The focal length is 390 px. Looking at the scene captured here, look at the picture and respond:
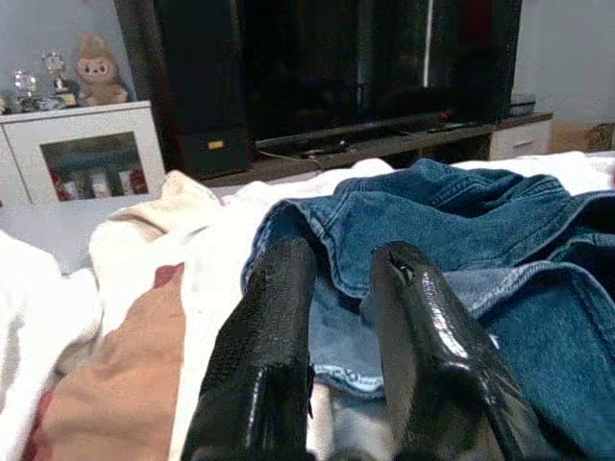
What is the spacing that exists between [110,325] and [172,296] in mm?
45

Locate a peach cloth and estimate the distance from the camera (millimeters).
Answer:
(115,384), 195 millimeters

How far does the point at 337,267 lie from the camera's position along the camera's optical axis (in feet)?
0.711

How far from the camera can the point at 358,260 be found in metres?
0.227

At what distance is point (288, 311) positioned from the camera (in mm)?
69

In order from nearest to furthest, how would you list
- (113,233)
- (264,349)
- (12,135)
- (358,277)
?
(264,349) < (358,277) < (113,233) < (12,135)

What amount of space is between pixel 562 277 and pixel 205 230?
1.098ft

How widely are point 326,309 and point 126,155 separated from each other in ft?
3.876

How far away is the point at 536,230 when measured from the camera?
0.196 meters

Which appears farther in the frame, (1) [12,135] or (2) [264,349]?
(1) [12,135]

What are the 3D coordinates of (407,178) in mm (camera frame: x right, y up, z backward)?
(80, 43, -326)

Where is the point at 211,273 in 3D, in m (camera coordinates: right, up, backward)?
(-0.080, -0.034, -0.307)

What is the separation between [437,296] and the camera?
7.2 centimetres

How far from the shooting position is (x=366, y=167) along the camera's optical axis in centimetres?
72.7

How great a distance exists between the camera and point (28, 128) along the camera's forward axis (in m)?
1.032

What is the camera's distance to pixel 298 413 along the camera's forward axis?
64mm

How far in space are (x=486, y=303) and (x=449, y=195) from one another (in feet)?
0.628

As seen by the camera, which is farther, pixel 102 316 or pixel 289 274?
pixel 102 316
